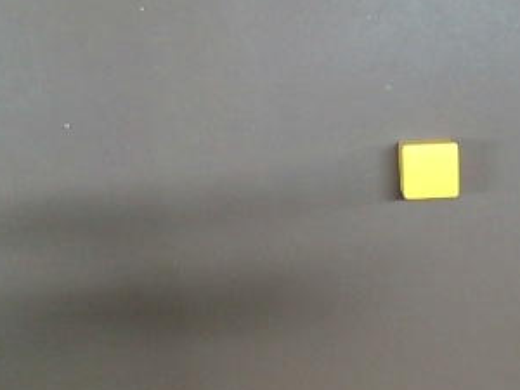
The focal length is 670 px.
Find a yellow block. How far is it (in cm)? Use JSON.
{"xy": [429, 163], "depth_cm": 60.9}
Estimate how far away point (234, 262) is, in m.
0.68
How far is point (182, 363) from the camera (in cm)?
69.3
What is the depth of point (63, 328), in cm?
68.9
